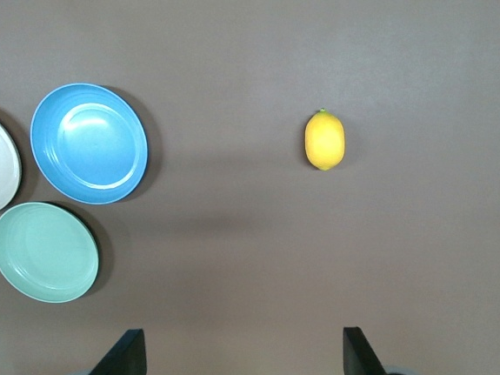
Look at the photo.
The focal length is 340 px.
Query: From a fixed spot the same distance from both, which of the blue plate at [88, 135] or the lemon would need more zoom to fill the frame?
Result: The lemon.
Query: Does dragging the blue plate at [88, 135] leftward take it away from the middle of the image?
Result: Yes.
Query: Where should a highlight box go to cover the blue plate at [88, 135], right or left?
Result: Left.
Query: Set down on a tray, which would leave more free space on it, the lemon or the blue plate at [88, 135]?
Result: The lemon.
